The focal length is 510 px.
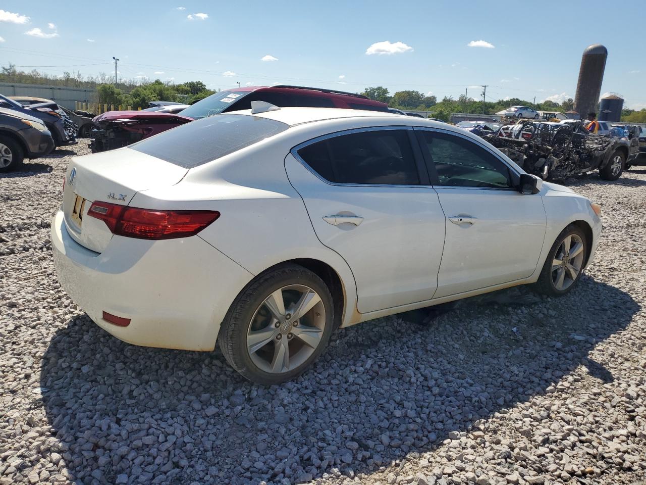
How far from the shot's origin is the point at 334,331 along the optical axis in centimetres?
386

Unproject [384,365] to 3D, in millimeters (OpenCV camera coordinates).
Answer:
(423, 844, 3508)

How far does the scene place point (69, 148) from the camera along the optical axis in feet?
49.1

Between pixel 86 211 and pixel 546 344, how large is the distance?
11.2 feet

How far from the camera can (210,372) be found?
3256 millimetres

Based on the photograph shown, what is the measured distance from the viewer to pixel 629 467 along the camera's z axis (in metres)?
2.64

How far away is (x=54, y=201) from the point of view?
7434mm

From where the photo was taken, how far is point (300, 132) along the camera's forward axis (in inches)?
125

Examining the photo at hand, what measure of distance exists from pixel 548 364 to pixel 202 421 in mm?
2440

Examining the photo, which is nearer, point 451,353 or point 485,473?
point 485,473

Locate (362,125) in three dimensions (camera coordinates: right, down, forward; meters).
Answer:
(0.26, -0.79, 3.44)

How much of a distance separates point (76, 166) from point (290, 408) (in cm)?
202

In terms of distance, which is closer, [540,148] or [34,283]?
[34,283]

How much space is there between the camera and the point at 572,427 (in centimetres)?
292

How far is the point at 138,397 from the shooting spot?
2.96 meters

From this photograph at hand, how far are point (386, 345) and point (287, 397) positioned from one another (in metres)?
1.01

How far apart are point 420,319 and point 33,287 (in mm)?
3272

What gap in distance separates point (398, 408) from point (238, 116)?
2273 mm

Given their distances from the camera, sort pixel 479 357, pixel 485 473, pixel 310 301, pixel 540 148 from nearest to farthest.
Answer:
pixel 485 473, pixel 310 301, pixel 479 357, pixel 540 148

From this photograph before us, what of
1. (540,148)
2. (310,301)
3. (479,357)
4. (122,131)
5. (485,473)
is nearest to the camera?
(485,473)

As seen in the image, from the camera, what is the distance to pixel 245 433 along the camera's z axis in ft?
9.04

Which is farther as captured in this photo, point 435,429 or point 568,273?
point 568,273

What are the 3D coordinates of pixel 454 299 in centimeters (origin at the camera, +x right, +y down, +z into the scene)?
(104, 45, 399)
